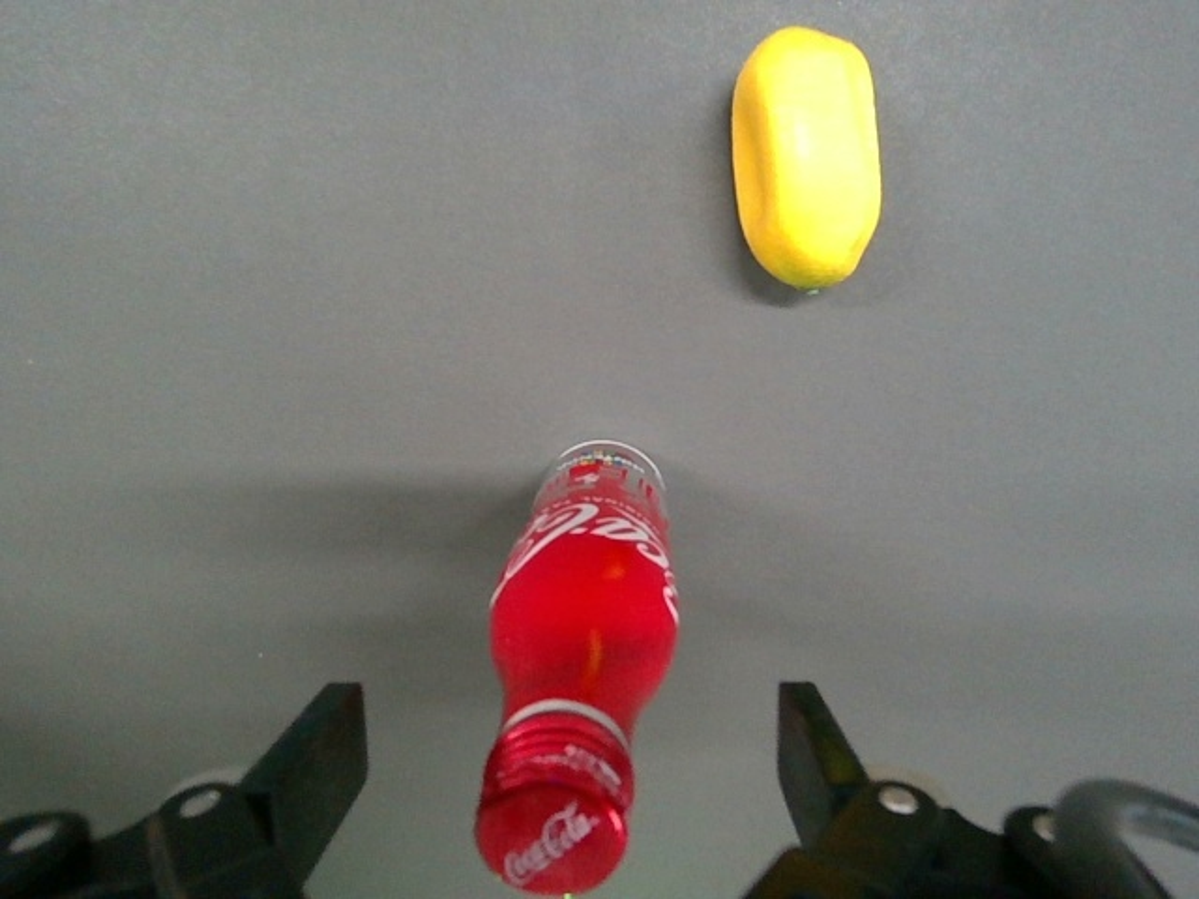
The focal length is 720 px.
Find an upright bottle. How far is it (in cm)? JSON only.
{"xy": [583, 656], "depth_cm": 15.2}
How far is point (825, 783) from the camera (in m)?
0.10
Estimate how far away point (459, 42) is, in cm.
26.1
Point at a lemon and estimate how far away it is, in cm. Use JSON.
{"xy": [806, 156], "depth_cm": 22.9}
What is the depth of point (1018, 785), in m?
0.34
